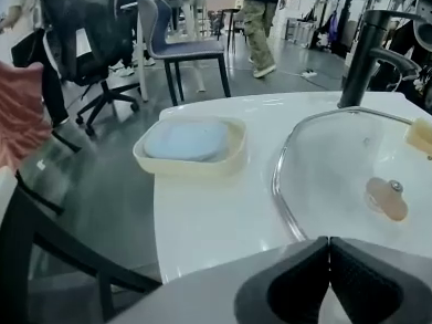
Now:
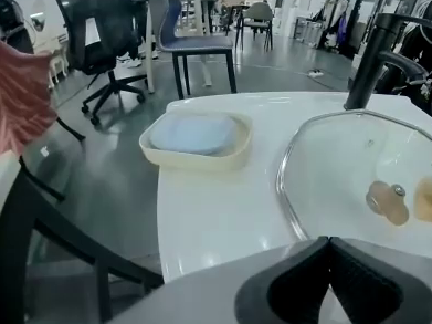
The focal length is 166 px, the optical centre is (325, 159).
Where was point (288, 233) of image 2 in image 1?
[287, 235]
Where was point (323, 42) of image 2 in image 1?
[315, 42]
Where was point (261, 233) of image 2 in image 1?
[259, 237]
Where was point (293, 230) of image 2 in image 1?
[291, 232]
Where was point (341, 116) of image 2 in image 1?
[335, 115]
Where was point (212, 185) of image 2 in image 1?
[208, 190]
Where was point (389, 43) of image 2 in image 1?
[380, 40]
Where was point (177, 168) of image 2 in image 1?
[172, 176]
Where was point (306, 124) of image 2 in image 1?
[300, 124]
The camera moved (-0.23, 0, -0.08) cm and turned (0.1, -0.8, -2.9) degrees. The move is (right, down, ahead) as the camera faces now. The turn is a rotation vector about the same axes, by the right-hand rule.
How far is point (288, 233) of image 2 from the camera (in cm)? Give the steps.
Match in image 1: (287, 235)
Lens distortion: too large to triangulate
Depth: about 12.0 cm
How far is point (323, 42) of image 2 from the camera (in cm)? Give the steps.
Match in image 1: (315, 42)
Lens distortion: too large to triangulate
Depth: about 360.4 cm
